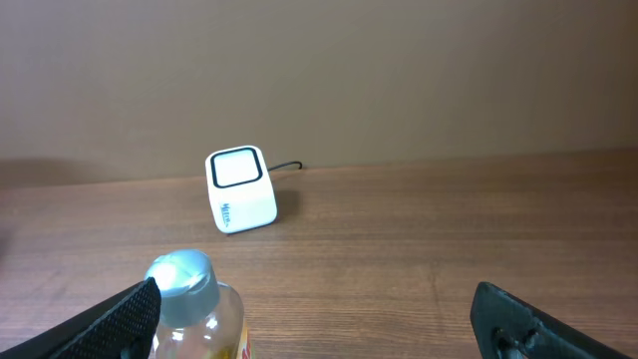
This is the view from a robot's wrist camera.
The arm's lateral step to align the jaws with the bottle is 2 in left.
In the eye-in-hand camera, the up/down gap between the gripper's aim and the bottle is 2 in down.
